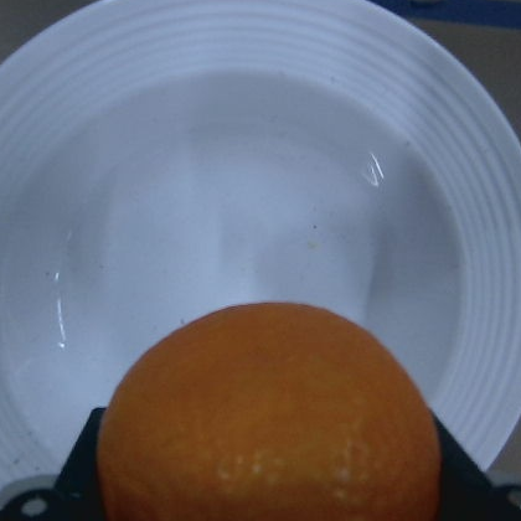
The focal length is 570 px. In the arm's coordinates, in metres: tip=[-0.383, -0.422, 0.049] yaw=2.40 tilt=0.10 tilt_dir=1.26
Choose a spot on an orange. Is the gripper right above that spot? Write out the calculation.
Orange: at (271, 412)
Spot straight below the gripper: (239, 352)
Offset right in the picture: about -0.002 m
Offset up in the picture: about 0.029 m (measured in the arm's xy plane; from this camera angle, the point appears below the landing spot)
Picture right, in the arm's axes = (cos(yaw), sin(yaw)) = (cos(2.40), sin(2.40)) = (-0.737, 0.675)
Picture up, in the arm's axes = (-sin(yaw), cos(yaw)) = (-0.675, -0.737)
Move = offset right * picture right + offset up * picture up = -0.002 * (-0.737, 0.675) + 0.029 * (-0.675, -0.737) = (-0.018, -0.023) m
Target = tip + move = (-0.383, -0.422) + (-0.018, -0.023) = (-0.401, -0.445) m
Distance to move = sqrt((-0.018)^2 + (-0.023)^2) = 0.029 m
Lined up (within 0.02 m)? 0.029 >= 0.02, so no
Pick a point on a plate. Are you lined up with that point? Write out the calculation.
Plate: at (206, 143)
Spot straight below the gripper: (239, 352)
Offset right in the picture: about -0.011 m
Offset up in the picture: about 0.078 m
Picture right, in the arm's axes = (cos(yaw), sin(yaw)) = (cos(2.40), sin(2.40)) = (-0.737, 0.675)
Picture up, in the arm's axes = (-sin(yaw), cos(yaw)) = (-0.675, -0.737)
Move = offset right * picture right + offset up * picture up = -0.011 * (-0.737, 0.675) + 0.078 * (-0.675, -0.737) = (-0.045, -0.065) m
Target = tip + move = (-0.383, -0.422) + (-0.045, -0.065) = (-0.428, -0.487) m
Distance to move = sqrt((-0.045)^2 + (-0.065)^2) = 0.079 m
Lined up (within 0.02 m)? 0.079 >= 0.02, so no
